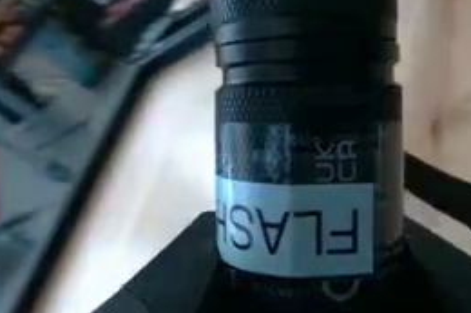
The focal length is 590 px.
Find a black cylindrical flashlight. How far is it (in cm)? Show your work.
Pixel: (308, 210)
Endpoints: (215, 180), (400, 177)
Apparent size = √((400 − 215)² + (180 − 177)²) = 185 px
Physical size ≈ 2.6 cm
Distance = focal length × physical size / apparent size = 590 × 2.6 / 185 = 8.3 cm
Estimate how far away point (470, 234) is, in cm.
26.0
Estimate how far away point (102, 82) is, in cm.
369.6
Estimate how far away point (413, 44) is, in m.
0.373
